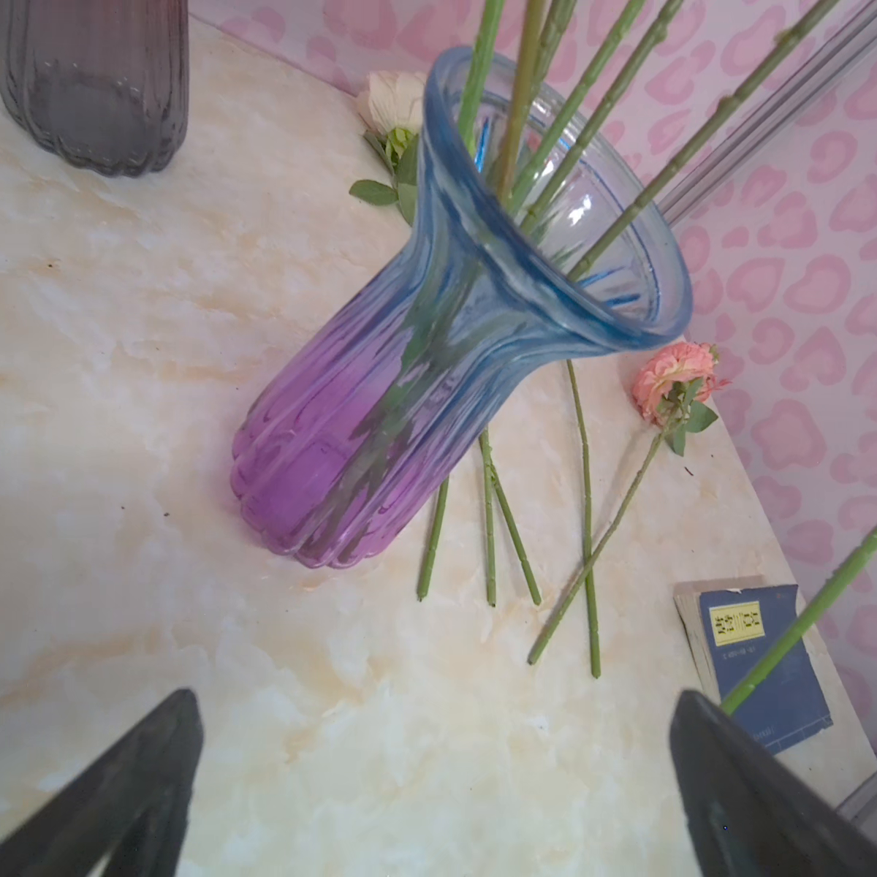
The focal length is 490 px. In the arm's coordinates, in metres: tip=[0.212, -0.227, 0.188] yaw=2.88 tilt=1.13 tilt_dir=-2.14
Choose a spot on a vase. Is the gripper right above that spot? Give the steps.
Vase: pixel (86, 62)
Going straight down, the gripper lands at: (209, 758)
Offset right in the image ≈ -0.148 m
Offset up in the image ≈ 0.305 m
Image right, in the arm's axes = (cos(yaw), sin(yaw)) = (cos(2.88), sin(2.88)) = (-0.966, 0.259)
Image up, in the arm's axes = (-sin(yaw), cos(yaw)) = (-0.259, -0.966)
Move = offset right × image right + offset up × image up = -0.148 × (-0.966, 0.259) + 0.305 × (-0.259, -0.966) = (0.064, -0.333) m
Goal = tip + move = (0.212, -0.227) + (0.064, -0.333) = (0.276, -0.560) m
Length of the move = √(0.064² + (-0.333)²) = 0.339 m
Lined up (within 0.02 m)? 0.339 ≥ 0.02, so no
